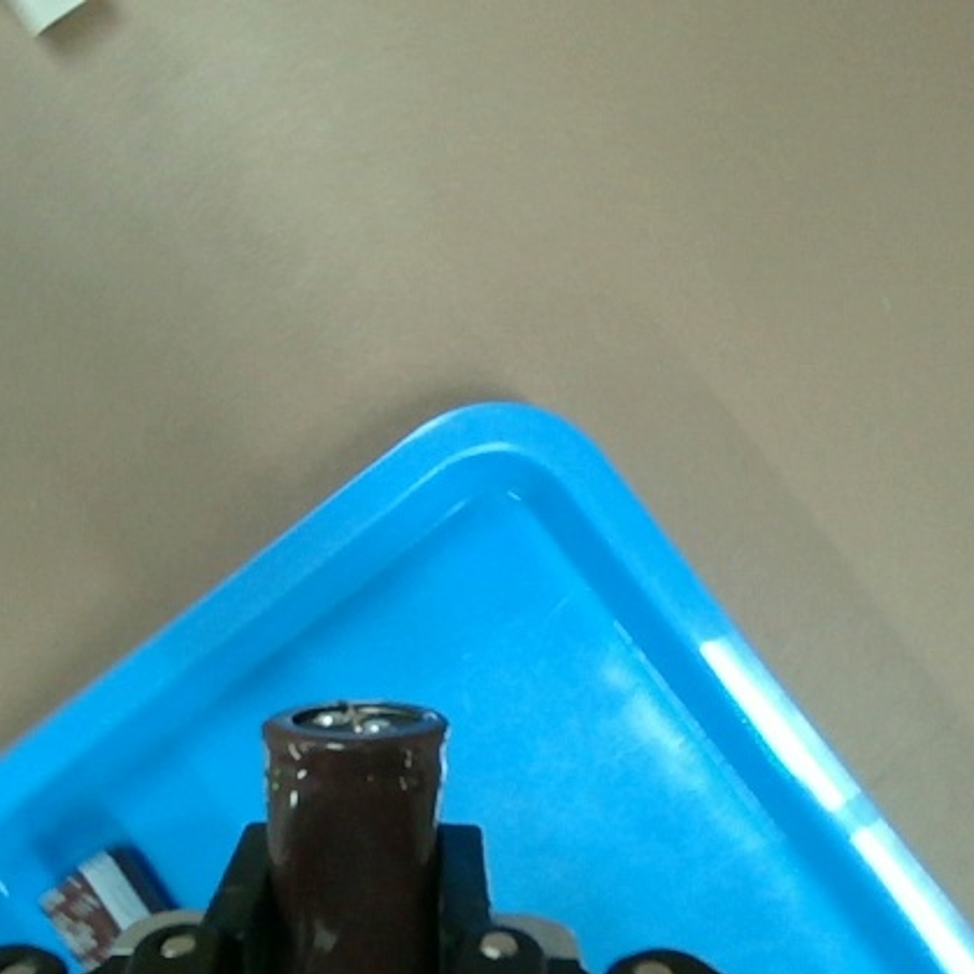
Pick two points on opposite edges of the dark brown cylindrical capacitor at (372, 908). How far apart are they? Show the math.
Real size ≈ 2.3 cm
Edges: (280, 908), (433, 908)
Size in pixels = 433 − 280 = 153 px
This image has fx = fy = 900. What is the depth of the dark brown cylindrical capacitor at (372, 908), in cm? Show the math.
Depth = focal length × real size / size in pixels = 900 × 2.3 / 153 = 13.5 cm
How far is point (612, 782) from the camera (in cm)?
28.2
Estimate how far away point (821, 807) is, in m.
0.250
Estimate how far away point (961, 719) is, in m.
0.275
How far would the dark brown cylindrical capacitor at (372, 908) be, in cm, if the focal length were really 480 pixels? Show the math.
Depth = focal length × real size / size in pixels = 480 × 2.3 / 153 = 7.2 cm
